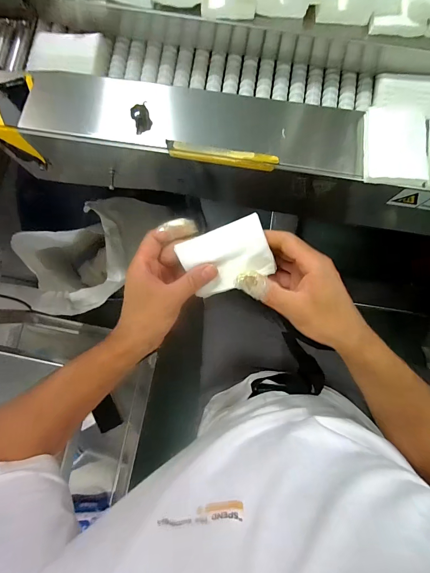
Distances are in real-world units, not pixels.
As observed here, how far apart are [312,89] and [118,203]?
494 mm

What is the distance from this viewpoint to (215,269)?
340mm

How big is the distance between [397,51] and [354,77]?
0.226 ft

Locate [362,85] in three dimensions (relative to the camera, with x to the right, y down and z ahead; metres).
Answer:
(0.237, -0.324, 0.471)

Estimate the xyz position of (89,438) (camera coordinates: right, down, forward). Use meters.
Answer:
(-0.389, 0.470, 0.936)

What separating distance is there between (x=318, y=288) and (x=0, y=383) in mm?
451

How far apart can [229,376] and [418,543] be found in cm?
47.1

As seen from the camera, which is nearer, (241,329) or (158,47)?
(158,47)

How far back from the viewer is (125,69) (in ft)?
1.56

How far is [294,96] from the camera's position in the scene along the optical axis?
0.47 m

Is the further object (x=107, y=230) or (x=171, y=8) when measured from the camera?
(x=107, y=230)

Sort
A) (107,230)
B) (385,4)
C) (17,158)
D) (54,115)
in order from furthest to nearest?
(107,230) → (54,115) → (17,158) → (385,4)

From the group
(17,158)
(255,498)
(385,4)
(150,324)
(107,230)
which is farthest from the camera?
(107,230)

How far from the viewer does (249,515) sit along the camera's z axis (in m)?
0.21

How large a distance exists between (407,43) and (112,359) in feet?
1.90

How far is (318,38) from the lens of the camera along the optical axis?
0.48 metres

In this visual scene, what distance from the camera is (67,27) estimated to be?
18.87 inches

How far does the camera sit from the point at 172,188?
2.766 feet

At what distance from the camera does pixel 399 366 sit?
0.32m

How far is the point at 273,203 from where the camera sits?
910 mm

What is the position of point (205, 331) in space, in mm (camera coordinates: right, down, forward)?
(-22, 102, 687)

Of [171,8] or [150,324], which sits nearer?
[150,324]

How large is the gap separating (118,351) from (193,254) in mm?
135
